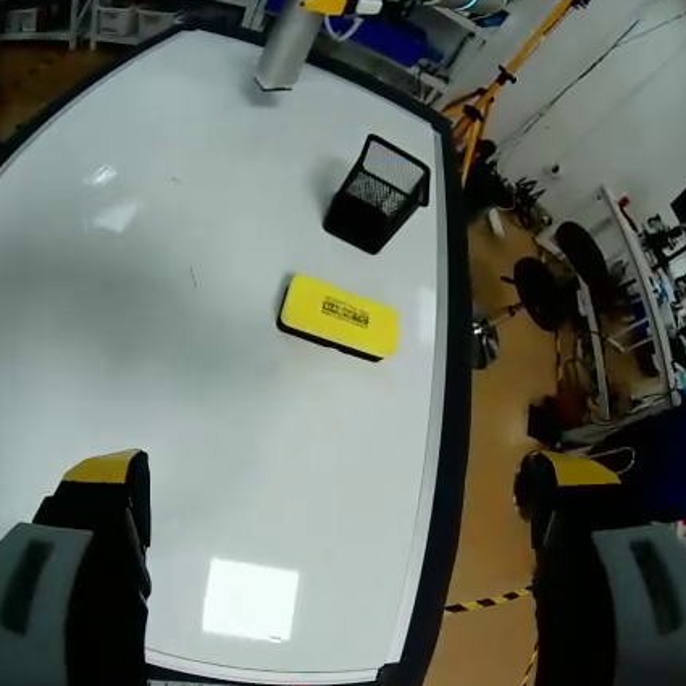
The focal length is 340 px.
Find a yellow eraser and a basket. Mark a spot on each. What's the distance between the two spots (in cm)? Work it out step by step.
Yellow eraser: at (326, 315), depth ≈ 29.7 cm
Basket: at (384, 189), depth ≈ 30.3 cm
Difference in the image plane ≈ 12.9 cm
Depth difference = 30.3 − 29.7 = 0.6 cm
Total distance = √(difference in the image plane² + depth difference²) = √(12.9² + 0.6²) = 12.9 cm
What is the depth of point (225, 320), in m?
0.284
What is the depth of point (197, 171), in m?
0.338
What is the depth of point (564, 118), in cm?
186.0
